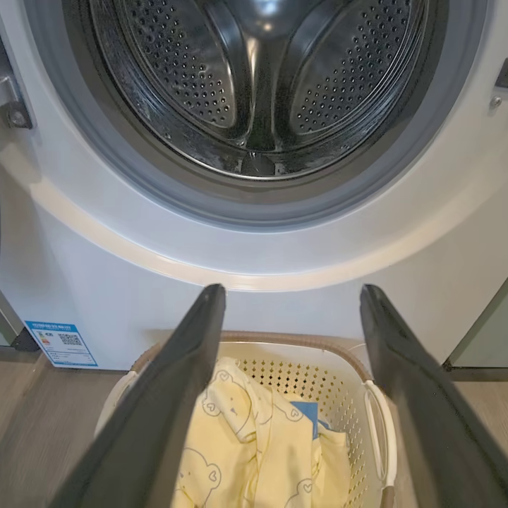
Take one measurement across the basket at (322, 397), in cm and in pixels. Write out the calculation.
Actual size ~ 21.5 cm
Opposite edges: (267, 333), (393, 481)
Size in the image = sqrt((393 - 267)**2 + (481 - 333)**2) = 194 px
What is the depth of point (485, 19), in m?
0.246
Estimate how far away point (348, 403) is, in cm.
45.8
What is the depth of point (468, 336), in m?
0.492
